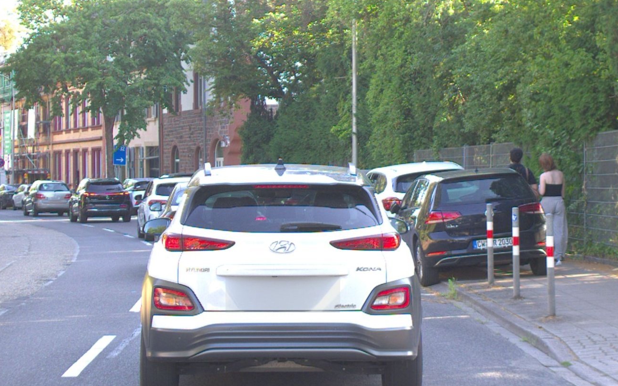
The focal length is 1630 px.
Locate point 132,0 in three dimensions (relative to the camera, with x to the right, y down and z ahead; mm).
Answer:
(-7789, -8402, 71572)

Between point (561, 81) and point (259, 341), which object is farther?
point (561, 81)

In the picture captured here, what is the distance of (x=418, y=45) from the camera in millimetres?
40480

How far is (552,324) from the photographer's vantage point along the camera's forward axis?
15500 mm

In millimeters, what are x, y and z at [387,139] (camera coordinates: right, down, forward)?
(2137, -1441, 44631)

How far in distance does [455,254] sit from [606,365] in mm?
7630

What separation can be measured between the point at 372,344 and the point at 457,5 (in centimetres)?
2495

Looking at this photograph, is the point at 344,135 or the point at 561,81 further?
the point at 344,135

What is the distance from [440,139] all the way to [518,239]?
18679 mm

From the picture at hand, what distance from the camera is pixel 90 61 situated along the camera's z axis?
232 feet

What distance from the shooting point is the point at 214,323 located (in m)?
9.65

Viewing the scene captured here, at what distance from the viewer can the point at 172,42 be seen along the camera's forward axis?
71.4 meters

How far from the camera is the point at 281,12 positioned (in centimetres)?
6133

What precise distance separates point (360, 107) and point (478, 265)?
86.7ft

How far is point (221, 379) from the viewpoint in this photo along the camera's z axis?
10.1 meters

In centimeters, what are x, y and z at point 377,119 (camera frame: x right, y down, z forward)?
(188, -203, 4507)

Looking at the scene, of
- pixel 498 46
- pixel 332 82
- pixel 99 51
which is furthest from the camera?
pixel 99 51

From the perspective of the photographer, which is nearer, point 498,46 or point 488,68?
point 498,46

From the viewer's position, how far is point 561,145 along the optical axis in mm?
26521

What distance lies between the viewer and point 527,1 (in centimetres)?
2650

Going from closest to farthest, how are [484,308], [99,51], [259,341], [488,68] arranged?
[259,341] → [484,308] → [488,68] → [99,51]

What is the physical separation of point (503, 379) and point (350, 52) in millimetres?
39948

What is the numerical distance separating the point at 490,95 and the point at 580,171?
336 inches
